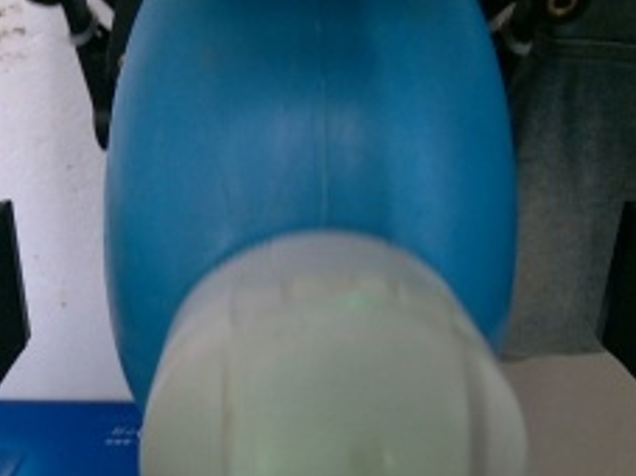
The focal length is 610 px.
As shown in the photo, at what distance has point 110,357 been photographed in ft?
1.144

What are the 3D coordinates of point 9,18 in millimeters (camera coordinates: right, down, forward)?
(-151, -108, 280)

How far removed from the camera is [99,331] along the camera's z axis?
34.3cm

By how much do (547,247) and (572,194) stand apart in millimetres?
38

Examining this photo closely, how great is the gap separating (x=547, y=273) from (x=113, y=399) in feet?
0.960

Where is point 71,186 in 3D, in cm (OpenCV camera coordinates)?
(-13.2, -2.8, 31.2)

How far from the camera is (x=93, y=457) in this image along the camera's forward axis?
1.032 ft

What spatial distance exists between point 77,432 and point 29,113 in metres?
0.177

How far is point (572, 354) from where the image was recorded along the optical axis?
457 millimetres

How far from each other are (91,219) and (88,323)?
0.063 metres

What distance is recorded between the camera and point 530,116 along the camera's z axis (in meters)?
0.425

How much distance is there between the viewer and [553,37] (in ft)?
1.373

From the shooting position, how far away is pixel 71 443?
1.062ft

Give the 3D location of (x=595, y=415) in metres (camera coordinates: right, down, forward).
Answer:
(0.333, 0.215, 0.782)

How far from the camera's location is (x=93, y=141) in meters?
0.305

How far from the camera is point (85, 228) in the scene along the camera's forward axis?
32.1 centimetres
